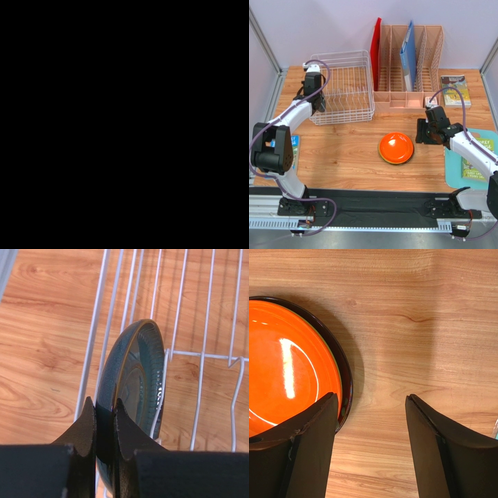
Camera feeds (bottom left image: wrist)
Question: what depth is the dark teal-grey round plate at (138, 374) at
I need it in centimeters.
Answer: 18.9cm.

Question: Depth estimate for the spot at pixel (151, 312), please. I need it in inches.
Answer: 11.4in.

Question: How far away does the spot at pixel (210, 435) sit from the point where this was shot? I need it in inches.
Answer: 10.2in.

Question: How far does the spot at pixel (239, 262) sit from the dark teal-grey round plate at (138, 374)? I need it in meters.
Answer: 0.213m.

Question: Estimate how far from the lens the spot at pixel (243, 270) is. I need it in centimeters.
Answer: 28.5cm.

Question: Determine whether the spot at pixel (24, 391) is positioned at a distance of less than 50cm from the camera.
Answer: Yes.

